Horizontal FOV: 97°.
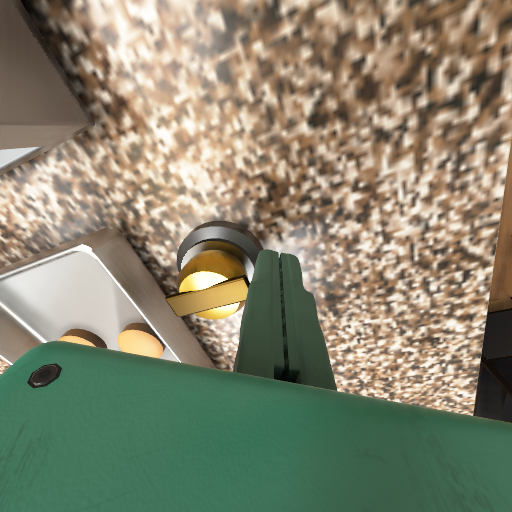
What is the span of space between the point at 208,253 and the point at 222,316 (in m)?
0.038

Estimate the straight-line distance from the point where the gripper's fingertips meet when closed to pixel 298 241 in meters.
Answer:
0.018

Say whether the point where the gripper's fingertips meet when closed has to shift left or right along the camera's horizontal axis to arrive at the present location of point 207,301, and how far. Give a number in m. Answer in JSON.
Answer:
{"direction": "left", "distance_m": 0.039}

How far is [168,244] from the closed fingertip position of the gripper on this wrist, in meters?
0.074

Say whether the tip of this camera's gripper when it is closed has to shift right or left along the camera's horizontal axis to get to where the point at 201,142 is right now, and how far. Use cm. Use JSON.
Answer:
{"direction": "left", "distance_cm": 4.2}

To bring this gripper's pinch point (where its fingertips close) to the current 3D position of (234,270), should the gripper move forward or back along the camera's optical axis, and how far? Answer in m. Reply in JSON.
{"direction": "back", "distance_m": 0.024}

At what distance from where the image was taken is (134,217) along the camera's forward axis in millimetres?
148

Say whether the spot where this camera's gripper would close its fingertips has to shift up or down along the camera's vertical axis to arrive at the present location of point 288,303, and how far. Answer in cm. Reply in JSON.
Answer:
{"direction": "down", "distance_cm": 2.1}

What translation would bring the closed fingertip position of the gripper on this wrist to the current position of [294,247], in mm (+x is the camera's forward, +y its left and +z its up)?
(5, -14, 3)

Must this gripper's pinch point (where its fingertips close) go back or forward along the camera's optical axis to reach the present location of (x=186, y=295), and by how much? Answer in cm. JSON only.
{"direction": "back", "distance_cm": 2.3}

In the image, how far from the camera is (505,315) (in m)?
1.155

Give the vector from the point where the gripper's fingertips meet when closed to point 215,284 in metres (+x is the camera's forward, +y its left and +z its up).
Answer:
(-0.027, 0.034, -0.017)

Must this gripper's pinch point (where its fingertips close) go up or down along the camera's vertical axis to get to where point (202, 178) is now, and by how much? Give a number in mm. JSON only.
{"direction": "up", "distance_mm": 44}

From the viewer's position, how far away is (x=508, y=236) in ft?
3.433

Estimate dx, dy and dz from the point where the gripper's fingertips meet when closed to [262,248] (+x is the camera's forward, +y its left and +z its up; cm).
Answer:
(0.5, 0.8, 0.3)

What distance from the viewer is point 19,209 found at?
0.496 feet

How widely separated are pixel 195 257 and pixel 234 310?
3.7 cm

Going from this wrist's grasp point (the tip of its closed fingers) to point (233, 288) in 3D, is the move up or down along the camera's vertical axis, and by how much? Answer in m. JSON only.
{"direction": "down", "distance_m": 0.019}

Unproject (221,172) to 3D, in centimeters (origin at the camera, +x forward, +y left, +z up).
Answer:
(13.1, 2.0, 4.8)

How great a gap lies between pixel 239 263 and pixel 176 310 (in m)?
0.045
